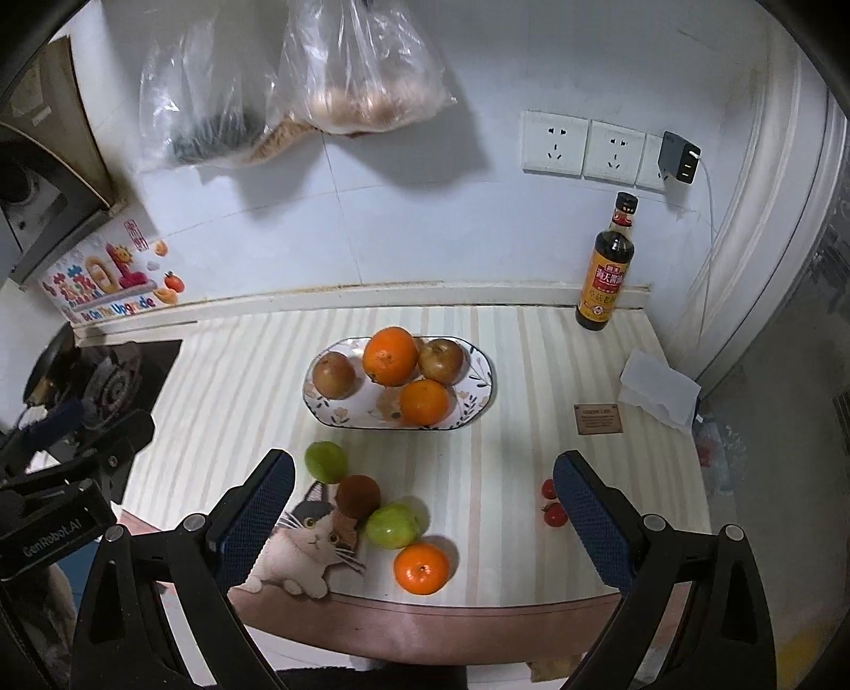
[request] Would choosing the green apple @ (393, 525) be an error if the request was for whichever of the green apple and the dark sauce bottle @ (612, 255) is further left in the image?
[1] yes [2] no
[reply] 2
[request] From the camera's view, which way should the dark sauce bottle @ (612, 255) not be slid if it is meant to get closer to the green apple sideways: right or left?
[1] left [2] right
[reply] 2
